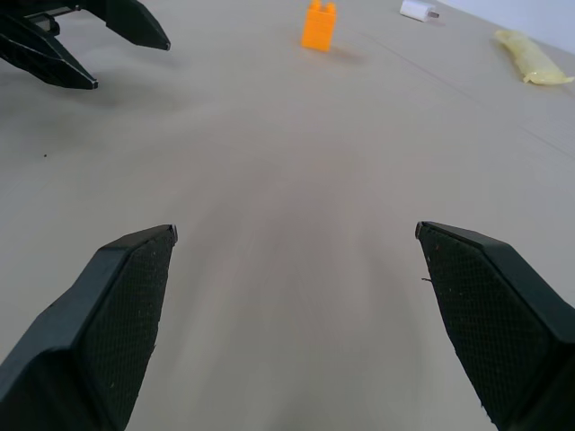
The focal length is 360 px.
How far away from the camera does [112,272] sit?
0.067 meters

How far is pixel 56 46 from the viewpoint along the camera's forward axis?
0.609ft

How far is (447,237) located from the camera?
8.7 centimetres

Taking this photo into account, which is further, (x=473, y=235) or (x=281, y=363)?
(x=281, y=363)

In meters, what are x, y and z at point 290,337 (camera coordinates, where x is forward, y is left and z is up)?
(0.135, -0.003, -0.048)

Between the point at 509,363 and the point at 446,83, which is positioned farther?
the point at 446,83

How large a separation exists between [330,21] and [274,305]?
0.959 feet

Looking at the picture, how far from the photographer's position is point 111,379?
64 mm

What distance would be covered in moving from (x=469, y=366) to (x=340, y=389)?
5.8 cm

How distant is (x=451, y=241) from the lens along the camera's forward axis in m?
0.085

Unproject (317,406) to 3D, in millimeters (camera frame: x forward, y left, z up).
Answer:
(117, -12, -65)

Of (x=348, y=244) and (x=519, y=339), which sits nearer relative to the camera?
(x=519, y=339)

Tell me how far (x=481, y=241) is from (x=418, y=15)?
522 mm

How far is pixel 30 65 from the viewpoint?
0.193 meters

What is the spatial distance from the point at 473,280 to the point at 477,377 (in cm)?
2.0

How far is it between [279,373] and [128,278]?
0.246ft

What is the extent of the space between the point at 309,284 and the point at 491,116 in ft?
0.884

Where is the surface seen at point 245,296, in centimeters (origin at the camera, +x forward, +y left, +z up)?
(14.5, 1.5, -3.5)

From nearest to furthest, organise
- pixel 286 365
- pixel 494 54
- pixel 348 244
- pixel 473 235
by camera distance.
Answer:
pixel 473 235, pixel 286 365, pixel 348 244, pixel 494 54

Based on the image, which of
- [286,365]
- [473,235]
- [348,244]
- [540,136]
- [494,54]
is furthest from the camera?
[494,54]

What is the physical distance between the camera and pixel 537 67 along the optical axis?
392 mm

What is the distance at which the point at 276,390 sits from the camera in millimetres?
120

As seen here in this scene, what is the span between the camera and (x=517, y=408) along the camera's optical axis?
6.3cm
